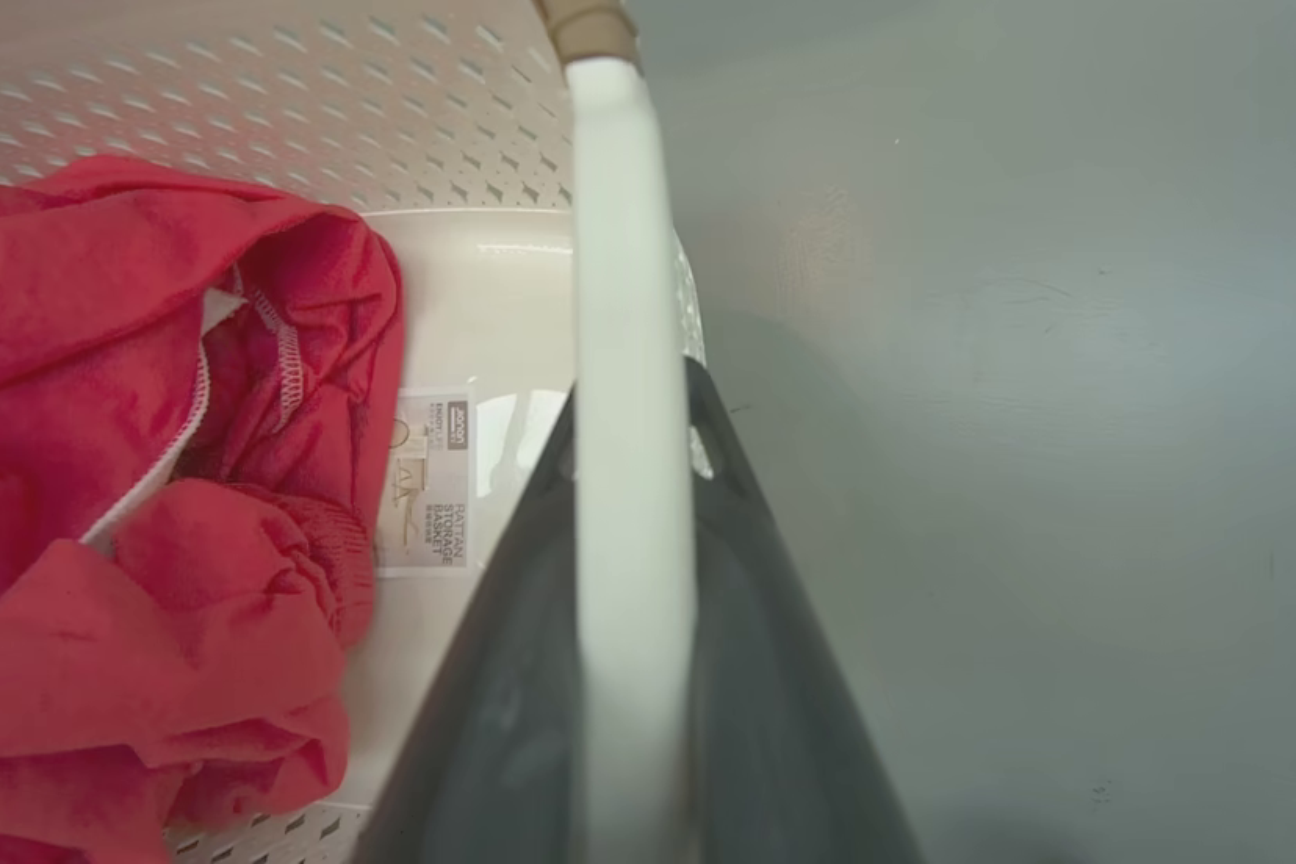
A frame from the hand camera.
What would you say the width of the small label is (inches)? Somewhere near 1.0 inches.
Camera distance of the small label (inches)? Roughly 8.7 inches from the viewpoint.
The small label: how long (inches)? It comes to about 1.9 inches.
